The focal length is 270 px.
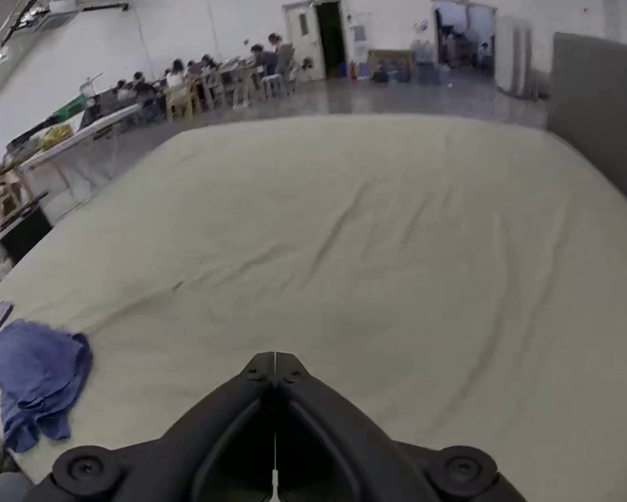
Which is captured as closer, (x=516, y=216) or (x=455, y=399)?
(x=455, y=399)

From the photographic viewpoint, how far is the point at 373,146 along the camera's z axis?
0.801 m

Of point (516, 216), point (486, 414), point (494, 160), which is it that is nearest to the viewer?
point (486, 414)

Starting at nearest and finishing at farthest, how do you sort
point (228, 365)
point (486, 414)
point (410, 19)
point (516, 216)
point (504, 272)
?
point (486, 414), point (228, 365), point (504, 272), point (516, 216), point (410, 19)

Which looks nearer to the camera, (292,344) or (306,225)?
(292,344)

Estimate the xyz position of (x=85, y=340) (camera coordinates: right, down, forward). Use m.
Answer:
(-0.361, 0.150, 0.322)

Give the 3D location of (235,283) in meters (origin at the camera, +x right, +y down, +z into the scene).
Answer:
(-0.121, 0.052, 0.418)

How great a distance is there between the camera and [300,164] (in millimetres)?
738

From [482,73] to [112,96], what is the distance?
9.688 meters

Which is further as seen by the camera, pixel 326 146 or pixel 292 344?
pixel 326 146

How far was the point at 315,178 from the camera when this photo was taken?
0.665 m

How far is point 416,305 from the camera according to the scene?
0.360 m

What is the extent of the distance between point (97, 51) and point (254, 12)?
5.855 m

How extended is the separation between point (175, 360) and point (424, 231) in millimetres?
452

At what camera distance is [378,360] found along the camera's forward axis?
0.306 m

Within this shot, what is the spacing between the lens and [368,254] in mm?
443

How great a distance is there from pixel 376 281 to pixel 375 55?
263.11 inches

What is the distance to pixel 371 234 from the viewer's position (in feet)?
1.578

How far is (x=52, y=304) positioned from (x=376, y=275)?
648 mm

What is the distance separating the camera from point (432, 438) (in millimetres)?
227

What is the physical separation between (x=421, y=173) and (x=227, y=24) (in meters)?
7.759

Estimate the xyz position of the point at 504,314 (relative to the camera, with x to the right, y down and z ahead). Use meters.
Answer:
(0.273, 0.089, 0.326)

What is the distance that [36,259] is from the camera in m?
0.532
